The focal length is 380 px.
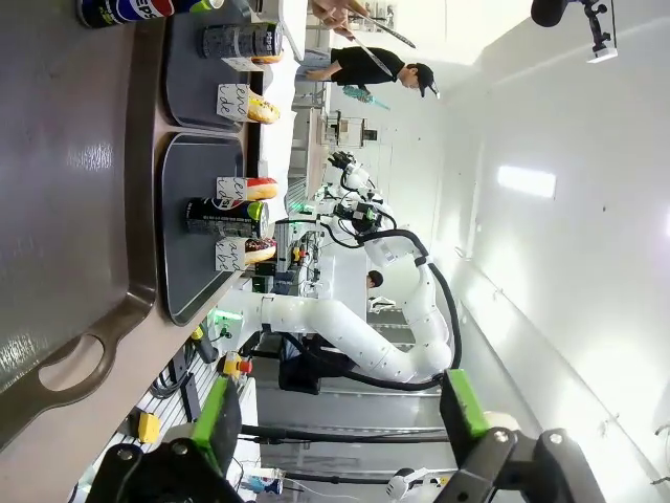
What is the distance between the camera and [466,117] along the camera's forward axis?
325.6cm

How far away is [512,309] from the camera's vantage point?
100.89 inches

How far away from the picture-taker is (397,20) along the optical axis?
3076mm

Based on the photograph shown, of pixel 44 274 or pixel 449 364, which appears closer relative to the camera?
pixel 44 274

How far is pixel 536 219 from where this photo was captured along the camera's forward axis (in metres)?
2.28

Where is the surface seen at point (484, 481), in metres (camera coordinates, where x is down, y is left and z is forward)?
(0.049, -0.033, 0.075)

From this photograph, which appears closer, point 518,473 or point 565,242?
point 518,473

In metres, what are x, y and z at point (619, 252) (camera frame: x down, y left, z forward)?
(-0.091, -1.352, 1.502)

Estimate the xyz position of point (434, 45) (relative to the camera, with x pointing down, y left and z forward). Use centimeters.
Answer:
(-218.4, -90.0, 315.5)

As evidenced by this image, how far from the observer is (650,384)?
1.21m

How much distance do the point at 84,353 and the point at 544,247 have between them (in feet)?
8.06

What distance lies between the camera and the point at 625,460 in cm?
124.9

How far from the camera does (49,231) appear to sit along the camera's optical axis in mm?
227

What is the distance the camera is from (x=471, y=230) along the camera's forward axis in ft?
10.67

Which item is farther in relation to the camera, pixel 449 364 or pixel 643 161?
pixel 643 161

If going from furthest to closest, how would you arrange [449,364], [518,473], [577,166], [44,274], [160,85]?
1. [577,166]
2. [449,364]
3. [160,85]
4. [44,274]
5. [518,473]

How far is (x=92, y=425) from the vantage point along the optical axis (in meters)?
0.29

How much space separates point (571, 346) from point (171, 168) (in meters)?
2.17

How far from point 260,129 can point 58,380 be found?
0.64 m

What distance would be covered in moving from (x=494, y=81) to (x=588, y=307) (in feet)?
6.53

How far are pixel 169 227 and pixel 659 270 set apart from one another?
177.4cm

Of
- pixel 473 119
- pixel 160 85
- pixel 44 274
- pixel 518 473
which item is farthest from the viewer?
pixel 473 119

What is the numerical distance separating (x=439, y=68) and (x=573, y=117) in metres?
1.94
